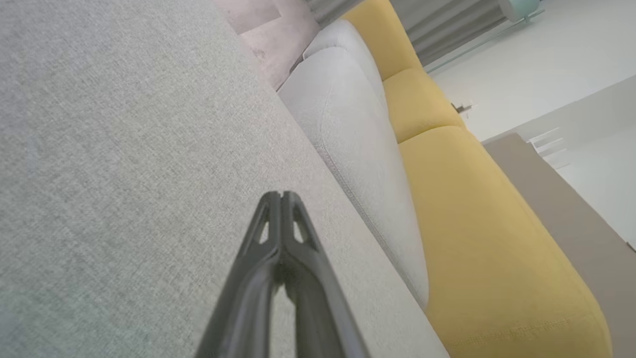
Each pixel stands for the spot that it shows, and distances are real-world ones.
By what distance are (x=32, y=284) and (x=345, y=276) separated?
248 millimetres

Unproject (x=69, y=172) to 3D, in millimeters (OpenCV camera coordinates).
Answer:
(-105, -3, 123)

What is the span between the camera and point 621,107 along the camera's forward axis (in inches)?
67.85

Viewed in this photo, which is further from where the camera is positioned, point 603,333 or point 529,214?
point 529,214

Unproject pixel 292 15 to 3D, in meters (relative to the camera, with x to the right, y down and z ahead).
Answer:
(-0.197, -1.251, 2.447)

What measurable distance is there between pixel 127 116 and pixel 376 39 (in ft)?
8.993

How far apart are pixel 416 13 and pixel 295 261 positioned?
3735 mm

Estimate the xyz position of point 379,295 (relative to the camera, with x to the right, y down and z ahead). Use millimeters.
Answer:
(66, 128, 365)

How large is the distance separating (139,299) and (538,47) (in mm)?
3018

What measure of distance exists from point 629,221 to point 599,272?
53.0cm

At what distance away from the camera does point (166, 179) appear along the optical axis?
16.8cm

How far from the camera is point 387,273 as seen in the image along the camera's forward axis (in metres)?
0.438

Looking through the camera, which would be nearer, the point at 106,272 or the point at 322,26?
the point at 106,272

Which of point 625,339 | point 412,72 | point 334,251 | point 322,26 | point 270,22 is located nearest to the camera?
point 334,251

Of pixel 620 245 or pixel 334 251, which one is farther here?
pixel 620 245

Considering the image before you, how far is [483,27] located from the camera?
3314 mm

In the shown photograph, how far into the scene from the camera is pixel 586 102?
1.732 meters

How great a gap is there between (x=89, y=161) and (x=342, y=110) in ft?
2.293

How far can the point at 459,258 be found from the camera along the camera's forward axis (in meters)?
0.944

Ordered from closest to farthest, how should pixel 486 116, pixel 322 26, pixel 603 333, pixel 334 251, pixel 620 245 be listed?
pixel 334 251 → pixel 603 333 → pixel 620 245 → pixel 486 116 → pixel 322 26

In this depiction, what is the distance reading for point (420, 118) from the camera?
5.887 feet

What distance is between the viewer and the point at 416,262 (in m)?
0.796

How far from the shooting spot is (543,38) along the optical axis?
99.61 inches
